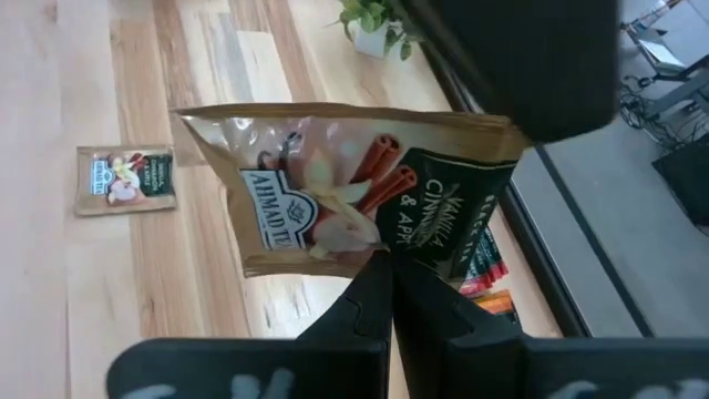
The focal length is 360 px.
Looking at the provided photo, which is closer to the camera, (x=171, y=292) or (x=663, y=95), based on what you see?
(x=171, y=292)

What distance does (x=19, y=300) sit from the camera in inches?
9.97

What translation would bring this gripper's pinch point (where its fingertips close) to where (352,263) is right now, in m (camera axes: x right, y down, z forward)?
(-0.012, 0.001, 0.006)

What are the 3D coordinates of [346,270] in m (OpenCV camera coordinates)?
(-0.003, 0.022, 0.117)

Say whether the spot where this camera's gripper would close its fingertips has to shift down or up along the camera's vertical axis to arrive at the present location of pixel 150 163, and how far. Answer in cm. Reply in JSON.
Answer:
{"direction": "up", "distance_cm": 5.4}

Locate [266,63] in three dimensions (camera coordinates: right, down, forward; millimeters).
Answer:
(-108, -166, 430)

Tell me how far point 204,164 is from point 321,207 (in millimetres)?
280

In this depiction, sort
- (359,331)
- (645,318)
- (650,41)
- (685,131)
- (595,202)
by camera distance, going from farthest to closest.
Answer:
(650,41), (685,131), (595,202), (645,318), (359,331)

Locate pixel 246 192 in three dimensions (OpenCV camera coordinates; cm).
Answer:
(-3.2, -0.3, 10.5)

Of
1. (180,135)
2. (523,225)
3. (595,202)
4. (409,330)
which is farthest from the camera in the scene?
(595,202)

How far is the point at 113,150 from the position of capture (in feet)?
1.055

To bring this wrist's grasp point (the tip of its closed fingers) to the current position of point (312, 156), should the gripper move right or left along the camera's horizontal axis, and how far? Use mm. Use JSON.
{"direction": "left", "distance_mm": 22}

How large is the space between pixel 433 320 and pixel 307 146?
0.181ft

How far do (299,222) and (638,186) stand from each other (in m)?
2.610

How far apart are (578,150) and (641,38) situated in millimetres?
1091

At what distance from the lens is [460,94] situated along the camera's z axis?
0.508 metres

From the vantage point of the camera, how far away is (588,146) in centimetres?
212.2

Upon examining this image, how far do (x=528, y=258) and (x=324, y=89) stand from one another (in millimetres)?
323

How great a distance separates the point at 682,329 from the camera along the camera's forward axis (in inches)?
67.99

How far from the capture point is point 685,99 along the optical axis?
216.8cm

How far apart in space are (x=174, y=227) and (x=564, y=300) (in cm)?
41.6

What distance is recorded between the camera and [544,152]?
1968 millimetres

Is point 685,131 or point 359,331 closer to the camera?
point 359,331

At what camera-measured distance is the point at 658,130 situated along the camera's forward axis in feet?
7.531

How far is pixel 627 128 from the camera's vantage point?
234.8cm

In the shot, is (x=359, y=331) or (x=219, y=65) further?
(x=219, y=65)

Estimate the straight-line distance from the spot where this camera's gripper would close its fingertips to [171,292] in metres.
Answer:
0.247
